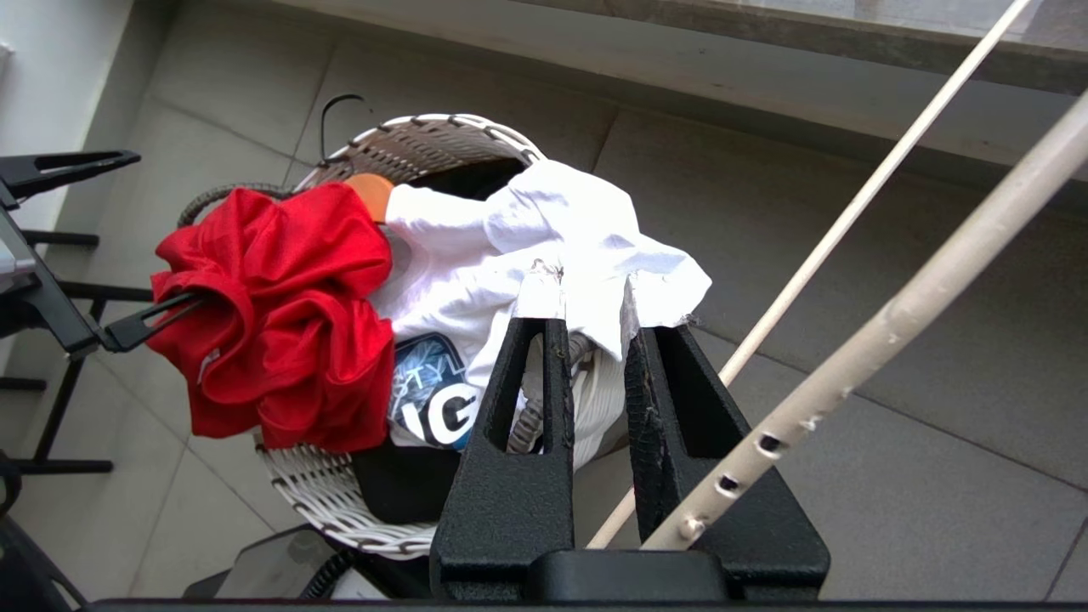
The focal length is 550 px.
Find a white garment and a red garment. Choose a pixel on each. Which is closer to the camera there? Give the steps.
White garment: at (557, 219), depth: about 32.6 cm
Red garment: at (281, 347), depth: about 39.3 cm
Compare the depths: 32.6 < 39.3
Answer: white garment
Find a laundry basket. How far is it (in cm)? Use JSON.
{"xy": [417, 145], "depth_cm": 48.1}
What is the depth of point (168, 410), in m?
1.13
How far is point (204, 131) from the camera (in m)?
1.19
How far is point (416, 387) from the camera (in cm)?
41.8
